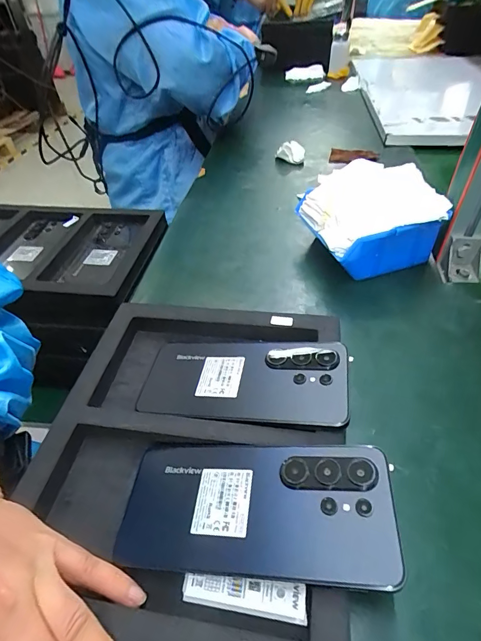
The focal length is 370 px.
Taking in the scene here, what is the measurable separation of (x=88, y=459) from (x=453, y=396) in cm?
30.2

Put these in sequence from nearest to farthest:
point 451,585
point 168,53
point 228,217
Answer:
point 451,585 < point 228,217 < point 168,53

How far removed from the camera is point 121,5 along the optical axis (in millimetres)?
647

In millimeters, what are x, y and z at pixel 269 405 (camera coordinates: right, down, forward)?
(22, 64, 276)

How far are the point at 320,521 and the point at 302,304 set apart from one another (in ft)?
0.764

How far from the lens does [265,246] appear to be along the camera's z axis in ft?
1.600

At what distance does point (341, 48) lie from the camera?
120.0cm

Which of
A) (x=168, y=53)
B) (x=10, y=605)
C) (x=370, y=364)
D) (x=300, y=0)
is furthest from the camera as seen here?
(x=300, y=0)

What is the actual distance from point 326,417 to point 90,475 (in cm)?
17.9

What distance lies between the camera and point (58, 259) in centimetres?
57.0

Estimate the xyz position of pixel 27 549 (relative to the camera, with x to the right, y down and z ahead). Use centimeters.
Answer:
(-11.6, 12.5, 20.0)

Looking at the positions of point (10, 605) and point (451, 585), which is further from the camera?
point (451, 585)

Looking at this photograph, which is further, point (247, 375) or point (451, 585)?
point (247, 375)

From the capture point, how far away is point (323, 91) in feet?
3.602

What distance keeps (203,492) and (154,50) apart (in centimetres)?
77.0

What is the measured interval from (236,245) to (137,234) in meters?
0.197

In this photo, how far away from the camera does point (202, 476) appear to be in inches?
9.82

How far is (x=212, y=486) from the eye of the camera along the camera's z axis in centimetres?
24.2

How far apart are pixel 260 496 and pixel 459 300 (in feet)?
0.989

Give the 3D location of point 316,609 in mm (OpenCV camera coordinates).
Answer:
(40, 151, 191)

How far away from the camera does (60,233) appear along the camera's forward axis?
619 mm

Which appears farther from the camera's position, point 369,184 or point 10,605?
point 369,184

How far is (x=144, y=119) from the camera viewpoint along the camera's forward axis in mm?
809
